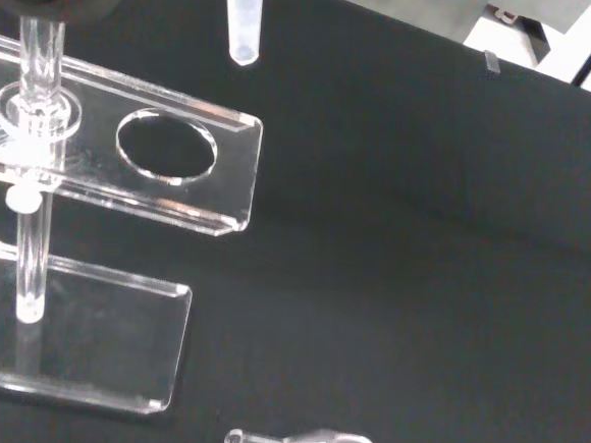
**Which is nearest the camera out of pixel (27, 164) and pixel (304, 168)?**
Pixel (27, 164)

**Which is nearest the camera out of pixel (365, 231) and pixel (292, 50)?**
Pixel (365, 231)

**Which is nearest the camera out of pixel (382, 53) and pixel (153, 78)?**
Pixel (153, 78)

**please estimate depth for pixel (537, 245)**
0.638 m

**distance pixel (304, 168) and pixel (27, 164)**
0.357 m

